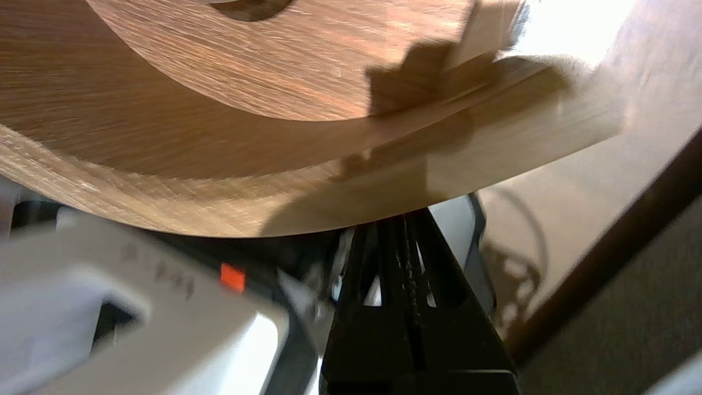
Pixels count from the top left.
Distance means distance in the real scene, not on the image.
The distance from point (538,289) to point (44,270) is 70.2 centimeters.
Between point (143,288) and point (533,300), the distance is 65.7 centimeters.
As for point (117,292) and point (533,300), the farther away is point (533,300).
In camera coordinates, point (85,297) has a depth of 22.4 centimeters.
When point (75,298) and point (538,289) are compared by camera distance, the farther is point (538,289).
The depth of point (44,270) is 20.7 centimeters.
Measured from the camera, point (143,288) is 22.9 centimeters away.
